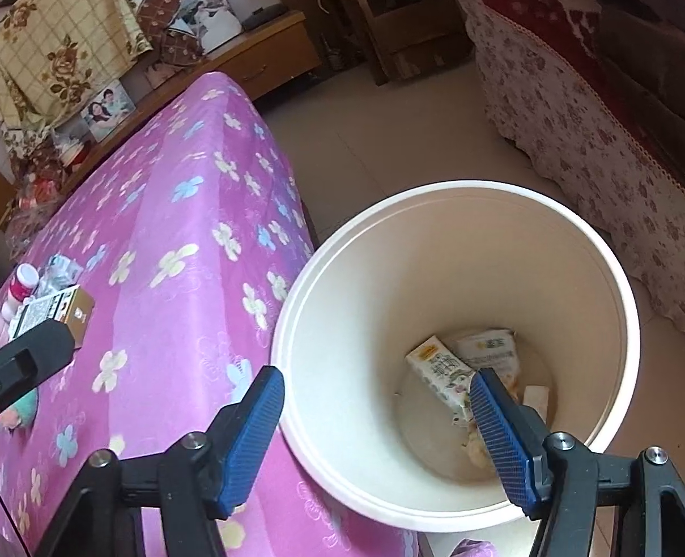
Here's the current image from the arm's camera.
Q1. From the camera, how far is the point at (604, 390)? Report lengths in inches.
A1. 6.9 in

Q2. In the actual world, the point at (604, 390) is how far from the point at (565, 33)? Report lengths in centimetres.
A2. 44.5 cm

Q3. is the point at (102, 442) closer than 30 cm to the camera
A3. Yes

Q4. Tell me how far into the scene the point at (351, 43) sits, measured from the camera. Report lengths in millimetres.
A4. 1362 mm

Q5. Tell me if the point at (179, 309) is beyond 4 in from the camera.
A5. Yes

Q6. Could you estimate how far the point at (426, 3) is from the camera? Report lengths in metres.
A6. 0.935 m

